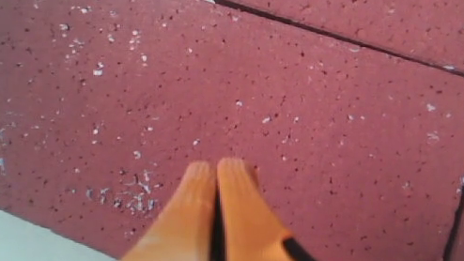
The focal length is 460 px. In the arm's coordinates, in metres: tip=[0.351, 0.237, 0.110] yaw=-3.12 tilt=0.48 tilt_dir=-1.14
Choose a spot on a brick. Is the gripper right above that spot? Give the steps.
Brick: pixel (89, 80)
Going straight down, the gripper lands at: (253, 164)
Offset right in the picture ≈ -0.075 m
Offset up in the picture ≈ 0.035 m
Picture right, in the arm's axes = (cos(yaw), sin(yaw)) = (cos(-3.12), sin(-3.12)) = (-1.000, -0.022)
Picture up, in the arm's axes = (-sin(yaw), cos(yaw)) = (0.022, -1.000)
Move = offset right * picture right + offset up * picture up = -0.075 * (-1.000, -0.022) + 0.035 * (0.022, -1.000) = (0.076, -0.033) m
Target = tip + move = (0.351, 0.237) + (0.076, -0.033) = (0.427, 0.204) m
Distance to move = sqrt(0.076^2 + (-0.033)^2) = 0.083 m
Lined up (within 0.02 m)? 0.083 >= 0.02, so no
